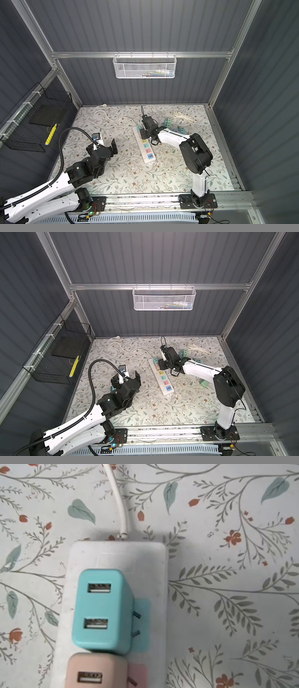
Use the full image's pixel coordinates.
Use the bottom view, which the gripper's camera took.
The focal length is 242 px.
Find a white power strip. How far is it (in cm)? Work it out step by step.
Position in the image: (154, 636)
Opposite edges: (52, 672), (165, 675)
Size in pixels = √((165 - 52)² + (675 - 672)²) = 113 px
Actual size ≈ 7.7 cm
Distance from the camera = focal length · actual size / size in pixels = 242 · 7.7 / 113 = 16.5 cm
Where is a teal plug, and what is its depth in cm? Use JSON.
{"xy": [102, 611], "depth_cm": 12.5}
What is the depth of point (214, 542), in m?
0.212
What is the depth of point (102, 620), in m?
0.127
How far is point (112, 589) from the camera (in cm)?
12.8
